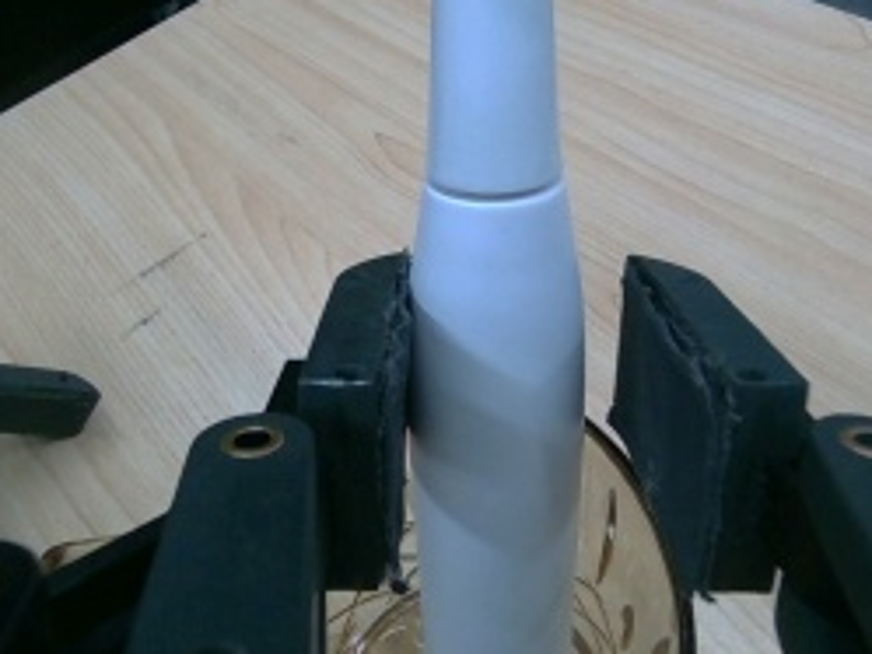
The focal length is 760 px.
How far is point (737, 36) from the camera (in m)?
0.33
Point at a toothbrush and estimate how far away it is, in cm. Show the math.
Position in the image: (495, 274)
Edge pixels: (414, 269), (576, 269)
Span in pixels = 576 - 414 = 162 px
Actual span: about 1.9 cm
Depth = focal length * actual span / span in pixels = 760 * 1.9 / 162 = 8.9 cm
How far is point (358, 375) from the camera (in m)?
0.07
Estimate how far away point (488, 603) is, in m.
0.10
